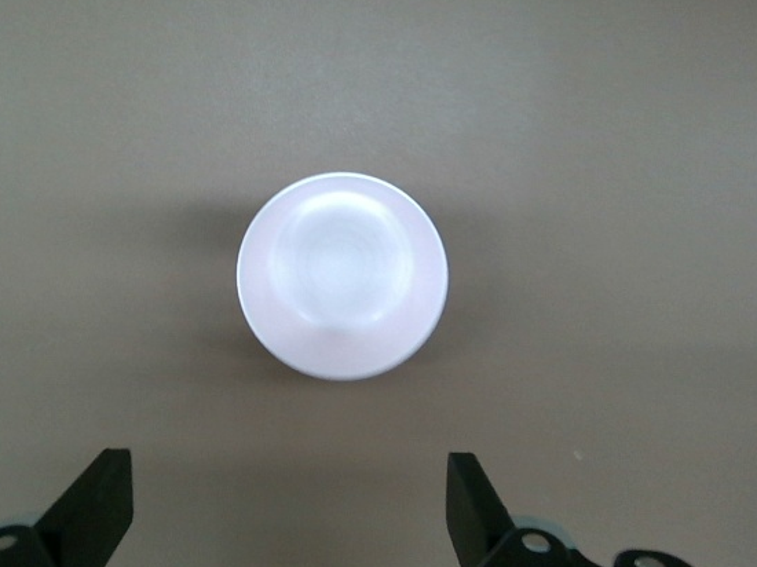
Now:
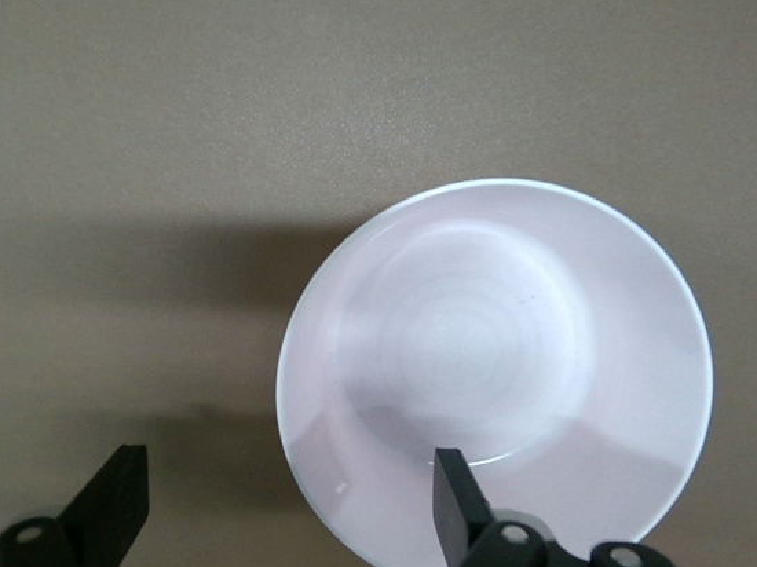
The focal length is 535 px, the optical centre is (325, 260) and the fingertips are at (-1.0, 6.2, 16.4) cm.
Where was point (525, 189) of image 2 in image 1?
[359, 178]
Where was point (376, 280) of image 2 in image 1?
[292, 227]
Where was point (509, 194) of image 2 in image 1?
[354, 180]
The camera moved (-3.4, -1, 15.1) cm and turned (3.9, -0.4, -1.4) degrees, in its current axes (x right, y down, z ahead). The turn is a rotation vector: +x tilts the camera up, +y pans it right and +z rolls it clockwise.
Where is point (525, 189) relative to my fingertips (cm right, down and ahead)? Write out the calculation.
In image 1: (359, 178)
Lens distortion: small
Corrected for the turn = (359, 178) rotated by (-3.9, 0.4, 1.4) degrees = (364, 216)
Shift in x = 364 - 525 = -161 px
Pixels from centre = 364 - 325 = 39 px
Depth = (focal length · move right - pixels from centre · move ahead) / shift = (535 · (-3.4) - 39 · 15.1) / (-161) = (-1819 - 588.9) / (-161) = -2407.9 / (-161) = 15.0 cm
Right of the camera = (x - centre x) · depth / focal length = (525 - 325) · 15.0 / 535 = 5.6 cm
Down from the camera = (y - centre y) · depth / focal length = (189 - 260) · 15.0 / 535 = -2.0 cm
From the fingertips = (right, down, depth) - fingertips = (5.6, -2.0, 15.0) - (-1.0, 6.2, 16.4) = (6.6, -8.2, -1.4) cm
Is that point where the fingertips would close? no
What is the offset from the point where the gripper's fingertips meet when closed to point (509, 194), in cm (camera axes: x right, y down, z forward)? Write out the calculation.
In image 1: (354, 180)
Lens distortion: small
Corrected for the turn = (354, 180) rotated by (-3.9, 0.4, 1.4) degrees = (359, 218)
Shift in x = 359 - 509 = -150 px
Pixels from centre = 359 - 325 = 34 px
Depth = (focal length · move right - pixels from centre · move ahead) / shift = (535 · (-3.4) - 34 · 15.1) / (-150) = (-1819 - 513.4) / (-150) = -2332.4 / (-150) = 15.5 cm
Right of the camera = (x - centre x) · depth / focal length = (509 - 325) · 15.5 / 535 = 5.3 cm
Down from the camera = (y - centre y) · depth / focal length = (194 - 260) · 15.5 / 535 = -1.9 cm
From the fingertips = (right, down, depth) - fingertips = (5.3, -1.9, 15.5) - (-1.0, 6.2, 16.4) = (6.3, -8.1, -0.9) cm
Is that point where the fingertips would close? no
